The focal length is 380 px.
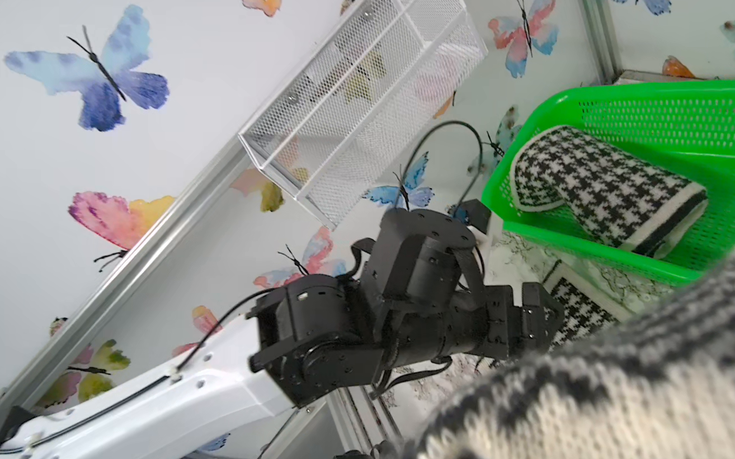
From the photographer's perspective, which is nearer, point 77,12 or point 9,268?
point 77,12

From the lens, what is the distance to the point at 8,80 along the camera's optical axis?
46.2 cm

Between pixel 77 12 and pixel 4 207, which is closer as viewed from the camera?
pixel 77 12

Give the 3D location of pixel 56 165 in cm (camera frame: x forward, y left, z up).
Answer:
(49.9, 35.8, 6.8)

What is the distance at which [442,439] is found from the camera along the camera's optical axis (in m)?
0.079

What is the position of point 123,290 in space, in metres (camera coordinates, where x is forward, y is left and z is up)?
(0.526, 0.307, -0.075)

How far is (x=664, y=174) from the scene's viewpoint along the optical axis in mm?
421

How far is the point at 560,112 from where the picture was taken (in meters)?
0.602

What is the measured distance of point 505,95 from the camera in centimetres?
67.2

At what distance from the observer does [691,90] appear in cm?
44.8

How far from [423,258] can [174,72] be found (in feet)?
1.396

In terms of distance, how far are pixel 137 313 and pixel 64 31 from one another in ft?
1.079

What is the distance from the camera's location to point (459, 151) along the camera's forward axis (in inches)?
26.91

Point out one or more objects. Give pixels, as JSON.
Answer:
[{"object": "knit", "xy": [695, 410]}]

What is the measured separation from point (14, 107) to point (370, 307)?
0.468 m

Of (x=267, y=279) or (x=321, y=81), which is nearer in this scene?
(x=321, y=81)

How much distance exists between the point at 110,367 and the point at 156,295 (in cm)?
11.7

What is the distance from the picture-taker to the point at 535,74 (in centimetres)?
67.5
